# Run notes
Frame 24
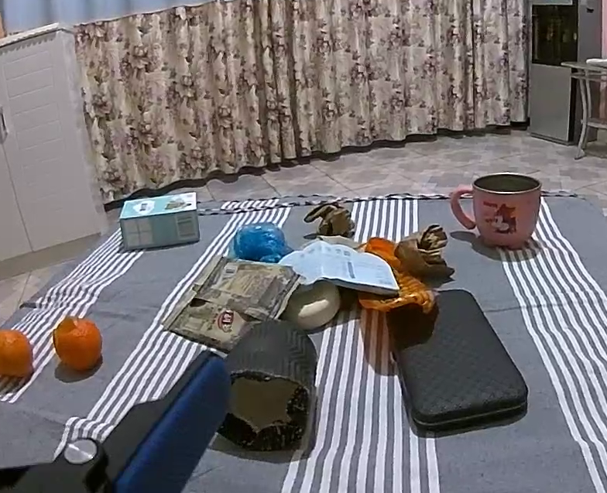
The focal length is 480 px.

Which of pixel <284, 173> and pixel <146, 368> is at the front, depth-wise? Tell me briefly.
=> Pixel <146, 368> is nearer.
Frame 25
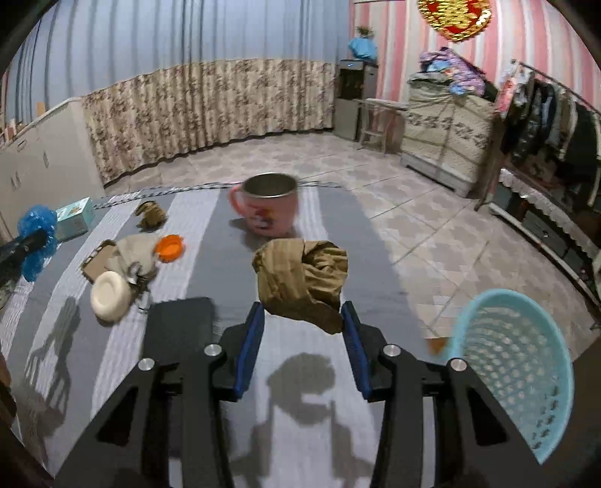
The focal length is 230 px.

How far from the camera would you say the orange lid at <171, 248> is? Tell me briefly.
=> The orange lid at <171, 248> sits about 0.28 meters away.
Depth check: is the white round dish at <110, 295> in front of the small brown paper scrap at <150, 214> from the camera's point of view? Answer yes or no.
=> yes
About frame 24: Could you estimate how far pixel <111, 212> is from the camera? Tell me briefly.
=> The camera is 2.33 meters from pixel <111, 212>.
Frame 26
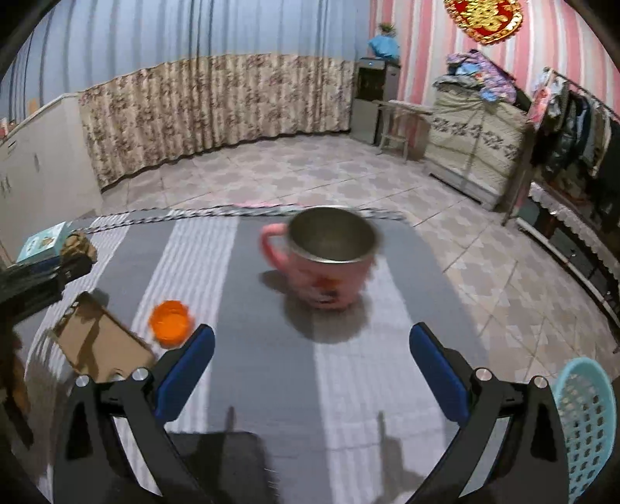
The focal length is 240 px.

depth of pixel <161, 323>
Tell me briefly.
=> I'd estimate 0.18 meters.
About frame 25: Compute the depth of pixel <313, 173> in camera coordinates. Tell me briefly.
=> Roughly 1.65 meters.
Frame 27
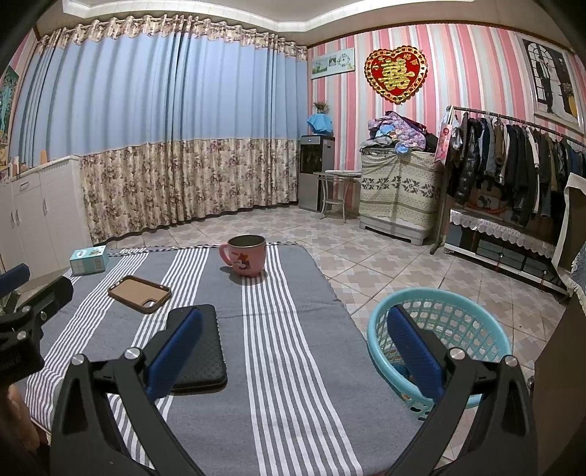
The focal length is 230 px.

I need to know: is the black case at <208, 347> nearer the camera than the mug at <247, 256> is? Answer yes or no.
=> yes
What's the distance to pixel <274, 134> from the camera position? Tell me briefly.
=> It's roughly 2.76 meters from the lens.
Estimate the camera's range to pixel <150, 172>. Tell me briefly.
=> The depth is 1.92 meters.
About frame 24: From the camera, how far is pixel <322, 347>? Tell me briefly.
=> Depth: 0.39 meters.
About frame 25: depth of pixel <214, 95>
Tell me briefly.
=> That's 1.81 meters.
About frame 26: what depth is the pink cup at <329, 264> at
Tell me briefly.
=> The pink cup at <329, 264> sits about 0.16 meters away.
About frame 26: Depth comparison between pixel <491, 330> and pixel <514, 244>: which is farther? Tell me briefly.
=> Pixel <514, 244> sits farther back.
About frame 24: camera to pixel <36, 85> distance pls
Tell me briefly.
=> That's 1.55 meters.
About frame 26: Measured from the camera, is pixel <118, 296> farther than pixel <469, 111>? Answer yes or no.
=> no
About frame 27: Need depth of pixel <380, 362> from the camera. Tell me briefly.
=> 0.22 meters.
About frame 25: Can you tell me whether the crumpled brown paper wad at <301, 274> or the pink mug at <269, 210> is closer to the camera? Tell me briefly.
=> The crumpled brown paper wad is nearer the lens.
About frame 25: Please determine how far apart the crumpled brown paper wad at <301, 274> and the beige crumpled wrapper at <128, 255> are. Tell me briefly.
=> My estimate is 0.25 meters.
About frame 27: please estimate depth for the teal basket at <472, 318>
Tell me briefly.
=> Looks like 0.30 meters.
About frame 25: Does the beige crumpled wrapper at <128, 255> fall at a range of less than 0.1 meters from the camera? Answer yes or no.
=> no
